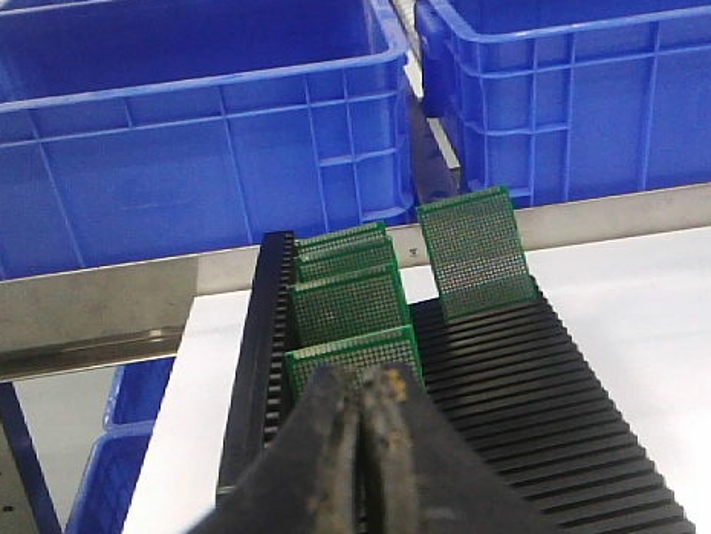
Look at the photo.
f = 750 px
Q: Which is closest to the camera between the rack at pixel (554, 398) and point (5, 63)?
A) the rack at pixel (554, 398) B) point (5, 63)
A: A
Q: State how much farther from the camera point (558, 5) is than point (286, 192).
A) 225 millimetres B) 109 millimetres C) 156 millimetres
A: A
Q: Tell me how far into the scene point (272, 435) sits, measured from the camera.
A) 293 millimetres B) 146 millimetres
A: A
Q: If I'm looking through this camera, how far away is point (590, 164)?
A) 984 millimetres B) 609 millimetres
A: B
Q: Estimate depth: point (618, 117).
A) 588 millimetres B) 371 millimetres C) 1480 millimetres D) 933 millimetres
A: A
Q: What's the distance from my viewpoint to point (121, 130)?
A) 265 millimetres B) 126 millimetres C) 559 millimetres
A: C
